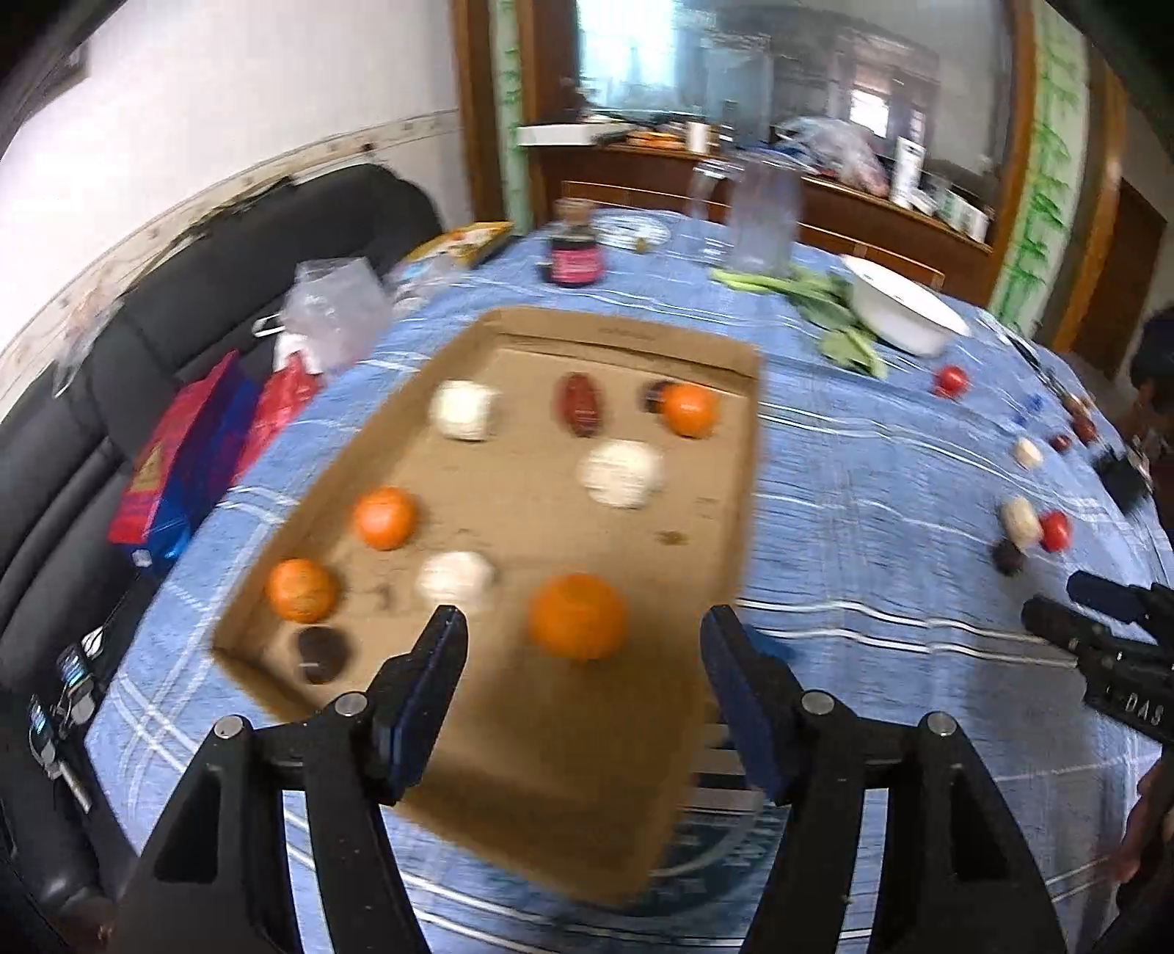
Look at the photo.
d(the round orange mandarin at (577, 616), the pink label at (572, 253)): 14 in
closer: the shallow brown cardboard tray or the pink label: the shallow brown cardboard tray
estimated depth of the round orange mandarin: 6 in
